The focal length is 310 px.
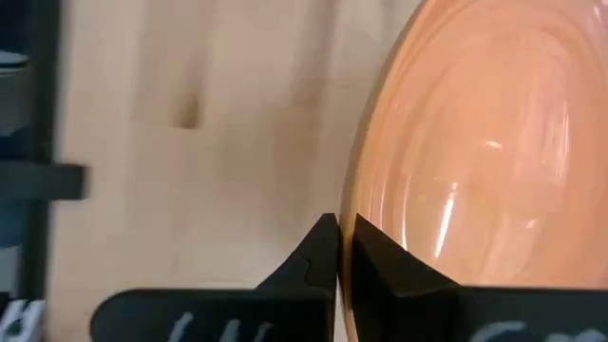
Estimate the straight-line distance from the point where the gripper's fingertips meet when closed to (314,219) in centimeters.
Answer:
16.4

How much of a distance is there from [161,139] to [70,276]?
0.403ft

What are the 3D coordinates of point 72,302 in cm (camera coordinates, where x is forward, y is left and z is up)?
(23.1, 17.7, -9.8)

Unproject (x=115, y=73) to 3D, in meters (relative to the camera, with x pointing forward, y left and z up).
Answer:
(0.216, 0.136, 0.070)

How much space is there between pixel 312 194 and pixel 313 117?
0.065m

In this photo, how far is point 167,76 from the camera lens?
225 mm

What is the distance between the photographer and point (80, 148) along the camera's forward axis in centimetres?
21.7

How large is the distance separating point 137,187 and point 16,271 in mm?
98

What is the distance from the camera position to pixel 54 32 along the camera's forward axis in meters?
0.201

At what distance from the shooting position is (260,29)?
9.32 inches

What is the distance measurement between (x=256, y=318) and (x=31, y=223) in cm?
25.6

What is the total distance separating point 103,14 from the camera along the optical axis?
8.25 inches

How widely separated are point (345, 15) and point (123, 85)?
178 millimetres

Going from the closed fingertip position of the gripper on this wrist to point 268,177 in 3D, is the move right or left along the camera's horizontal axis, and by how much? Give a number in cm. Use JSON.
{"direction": "left", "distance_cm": 4.2}

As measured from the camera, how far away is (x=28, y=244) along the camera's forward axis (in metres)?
0.215

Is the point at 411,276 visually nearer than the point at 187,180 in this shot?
Yes

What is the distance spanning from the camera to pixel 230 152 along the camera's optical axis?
0.244 meters

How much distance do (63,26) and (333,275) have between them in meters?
0.250

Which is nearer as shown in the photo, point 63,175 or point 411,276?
point 411,276

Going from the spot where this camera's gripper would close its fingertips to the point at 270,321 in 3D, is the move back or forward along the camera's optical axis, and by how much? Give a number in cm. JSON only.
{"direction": "back", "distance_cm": 7.3}

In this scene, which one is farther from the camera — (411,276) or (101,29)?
(101,29)

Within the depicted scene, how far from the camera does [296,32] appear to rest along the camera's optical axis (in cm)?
24.4

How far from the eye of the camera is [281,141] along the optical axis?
253 mm

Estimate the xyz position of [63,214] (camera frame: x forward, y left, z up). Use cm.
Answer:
(22.0, 17.6, -3.0)

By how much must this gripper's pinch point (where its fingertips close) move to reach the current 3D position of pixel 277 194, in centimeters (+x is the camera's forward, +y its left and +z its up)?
(15.0, 3.5, 0.1)
